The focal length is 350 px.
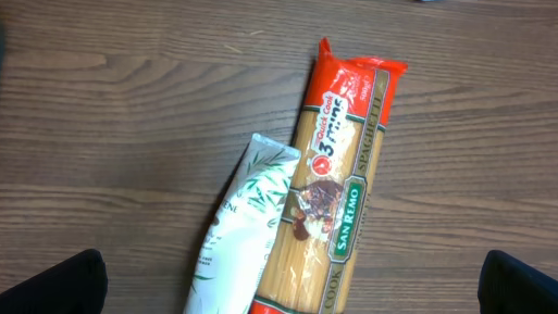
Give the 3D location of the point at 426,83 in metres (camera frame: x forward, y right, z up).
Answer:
(0.368, 0.157, 0.079)

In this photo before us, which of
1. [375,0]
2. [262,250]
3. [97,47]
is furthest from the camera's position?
[375,0]

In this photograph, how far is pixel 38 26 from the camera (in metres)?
0.32

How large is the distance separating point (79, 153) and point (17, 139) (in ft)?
0.17

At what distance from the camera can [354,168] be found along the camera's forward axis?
1.045ft

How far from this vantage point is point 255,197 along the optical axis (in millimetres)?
297

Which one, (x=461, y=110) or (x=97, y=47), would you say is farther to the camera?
(x=461, y=110)

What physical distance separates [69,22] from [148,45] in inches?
2.86

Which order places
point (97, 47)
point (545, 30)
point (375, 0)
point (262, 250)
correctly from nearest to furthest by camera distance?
point (262, 250)
point (97, 47)
point (375, 0)
point (545, 30)

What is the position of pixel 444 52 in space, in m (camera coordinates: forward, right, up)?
(0.372, 0.179, 0.113)

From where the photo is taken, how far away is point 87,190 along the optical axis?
0.32 metres

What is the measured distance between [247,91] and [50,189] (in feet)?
0.65

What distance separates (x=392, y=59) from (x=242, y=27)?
0.518ft

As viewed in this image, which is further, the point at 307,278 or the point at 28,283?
the point at 307,278

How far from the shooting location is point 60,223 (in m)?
0.32

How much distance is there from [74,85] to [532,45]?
483mm

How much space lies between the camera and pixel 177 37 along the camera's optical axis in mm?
334

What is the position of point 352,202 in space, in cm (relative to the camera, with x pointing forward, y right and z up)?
(32.0, 6.7, -4.1)

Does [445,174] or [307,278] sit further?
[445,174]

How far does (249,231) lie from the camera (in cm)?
29.6

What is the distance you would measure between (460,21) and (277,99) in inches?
8.76

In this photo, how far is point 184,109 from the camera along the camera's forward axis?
13.13 inches

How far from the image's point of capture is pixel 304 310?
31.0 cm
